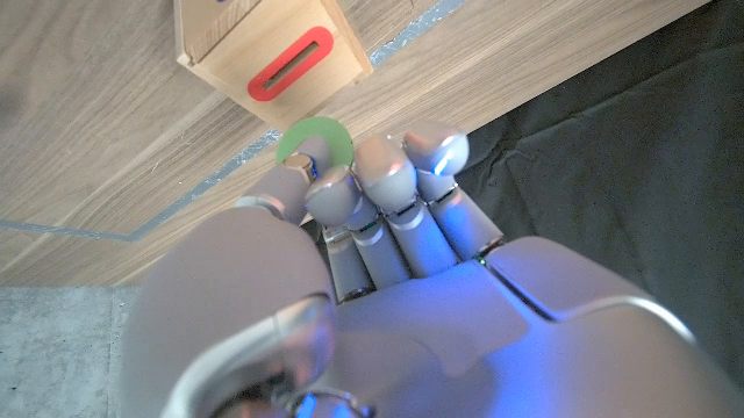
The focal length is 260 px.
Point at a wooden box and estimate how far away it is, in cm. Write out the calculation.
Position in the image: (270, 47)
Edge pixels: (183, 65), (370, 65)
Apparent span = 370 - 183 = 187 px
Physical span: about 11.4 cm
Depth = focal length * physical span / apparent span = 260 * 11.4 / 187 = 15.9 cm
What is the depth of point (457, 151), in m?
0.081
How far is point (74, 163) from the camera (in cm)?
27.2
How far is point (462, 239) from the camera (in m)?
0.094
